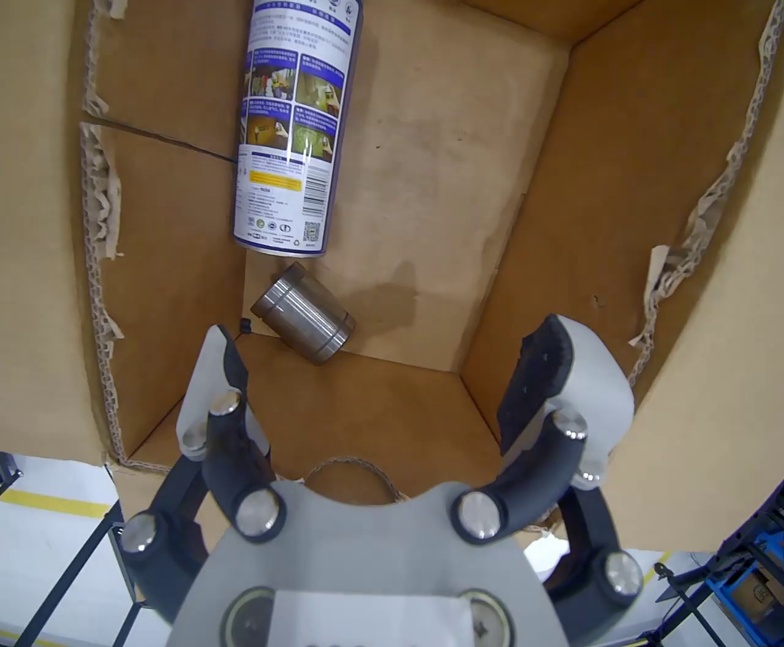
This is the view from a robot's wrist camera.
- the short metal cylinder real width (millimeters): 69
- depth order the short metal cylinder vs the white-and-blue spray can - farther: short metal cylinder
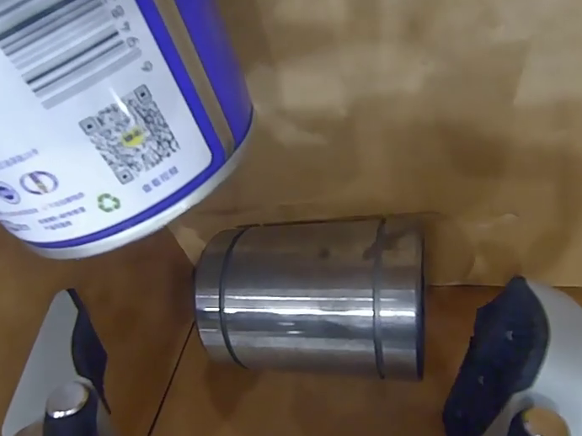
- the shiny metal cylinder real width (millimeters): 50
- depth order the spray can vs the shiny metal cylinder - farther: shiny metal cylinder
